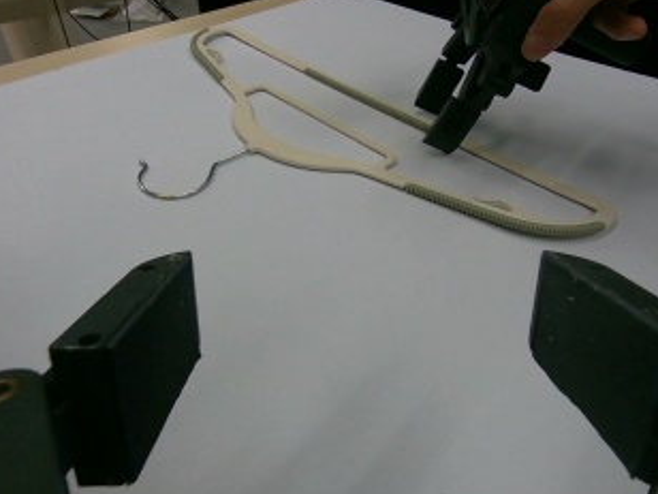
Which one is closer up, the point at (317, 172) or the point at (496, 445)?
Weighing the point at (317, 172) against the point at (496, 445) for camera distance, the nearer is the point at (496, 445).

The point at (473, 37) and the point at (77, 281): which is further from the camera?
From the camera's viewpoint, the farther of the point at (473, 37) and the point at (77, 281) is the point at (473, 37).

